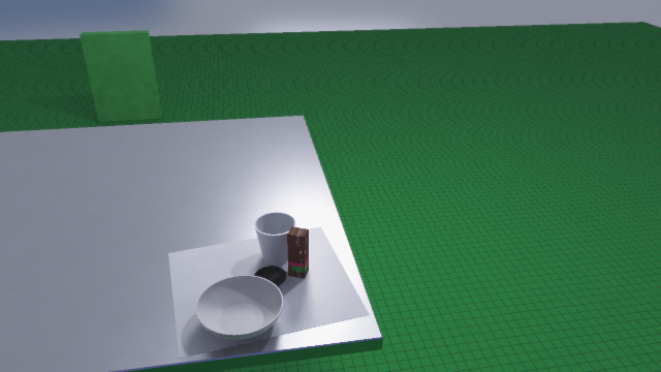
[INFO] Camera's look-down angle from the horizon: 30°
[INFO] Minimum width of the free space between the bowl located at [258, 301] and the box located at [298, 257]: 6 cm
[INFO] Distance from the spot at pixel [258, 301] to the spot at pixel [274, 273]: 8 cm
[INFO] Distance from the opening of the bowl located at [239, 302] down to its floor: 4 cm
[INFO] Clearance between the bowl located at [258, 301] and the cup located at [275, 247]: 8 cm
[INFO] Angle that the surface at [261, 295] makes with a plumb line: 50°
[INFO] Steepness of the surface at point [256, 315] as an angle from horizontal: 0°
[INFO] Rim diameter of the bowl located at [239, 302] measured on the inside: 14 cm
